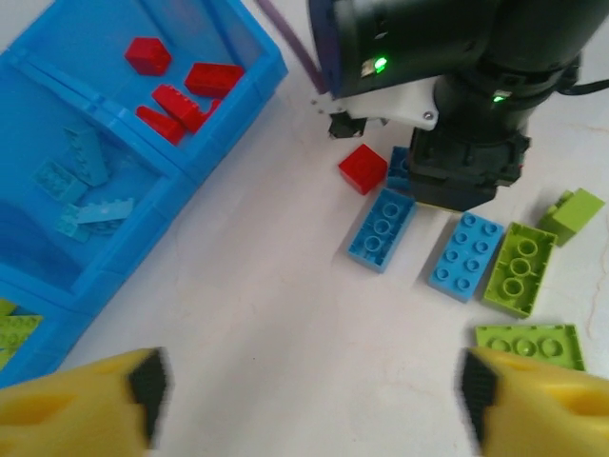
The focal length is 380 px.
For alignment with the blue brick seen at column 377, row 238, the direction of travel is right.
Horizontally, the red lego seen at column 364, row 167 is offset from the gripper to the right.
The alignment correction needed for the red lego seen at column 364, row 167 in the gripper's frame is 4.9 centimeters right and 2.2 centimeters down.
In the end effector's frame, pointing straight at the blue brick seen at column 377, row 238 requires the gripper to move down.
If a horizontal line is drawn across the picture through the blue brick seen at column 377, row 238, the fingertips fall below it.
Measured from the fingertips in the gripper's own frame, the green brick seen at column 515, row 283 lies 14.8 centimeters right, 7.9 centimeters down and 15.5 centimeters forward.
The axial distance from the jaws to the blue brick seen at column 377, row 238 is 19.9 centimeters.
